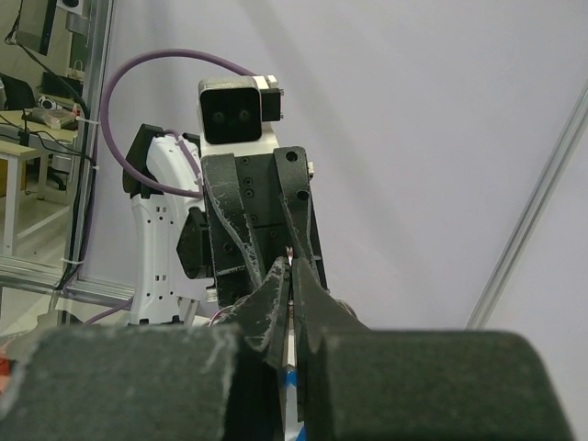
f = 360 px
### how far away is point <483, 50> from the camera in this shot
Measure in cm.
about 75 cm

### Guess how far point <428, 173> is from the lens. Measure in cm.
about 82 cm

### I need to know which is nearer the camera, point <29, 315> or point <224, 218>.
point <224, 218>

